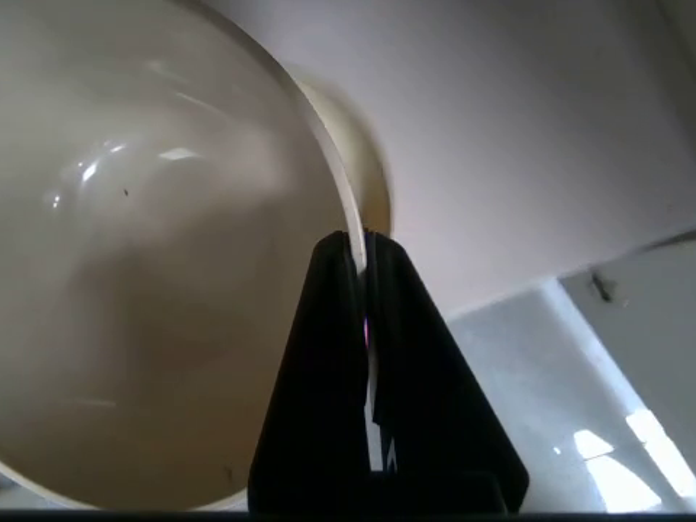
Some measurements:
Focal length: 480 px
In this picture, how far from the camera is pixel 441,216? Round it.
23 cm or so.

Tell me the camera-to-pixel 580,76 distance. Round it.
It's roughly 22 cm from the lens.

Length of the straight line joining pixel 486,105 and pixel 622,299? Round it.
~25 cm

